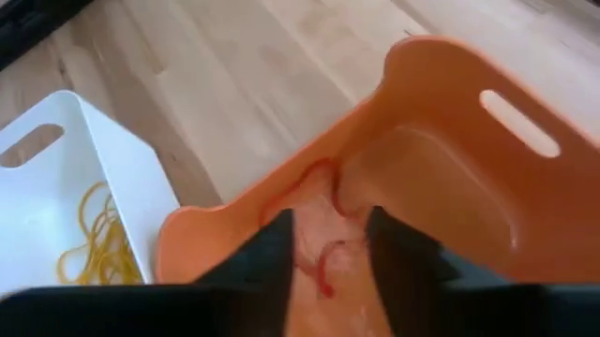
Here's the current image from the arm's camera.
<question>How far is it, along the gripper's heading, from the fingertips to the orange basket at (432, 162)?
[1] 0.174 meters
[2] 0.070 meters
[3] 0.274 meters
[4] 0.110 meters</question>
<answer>4</answer>
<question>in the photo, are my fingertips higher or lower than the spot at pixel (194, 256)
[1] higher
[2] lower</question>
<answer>1</answer>
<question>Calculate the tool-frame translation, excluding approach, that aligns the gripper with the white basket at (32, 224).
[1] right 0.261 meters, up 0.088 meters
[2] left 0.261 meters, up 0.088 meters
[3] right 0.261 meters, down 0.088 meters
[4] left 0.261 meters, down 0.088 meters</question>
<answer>4</answer>
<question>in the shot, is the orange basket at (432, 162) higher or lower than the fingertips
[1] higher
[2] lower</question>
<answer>1</answer>
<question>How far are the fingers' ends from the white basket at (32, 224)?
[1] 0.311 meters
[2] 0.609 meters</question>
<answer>1</answer>
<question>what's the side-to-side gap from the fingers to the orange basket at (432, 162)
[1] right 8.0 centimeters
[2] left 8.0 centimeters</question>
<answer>1</answer>
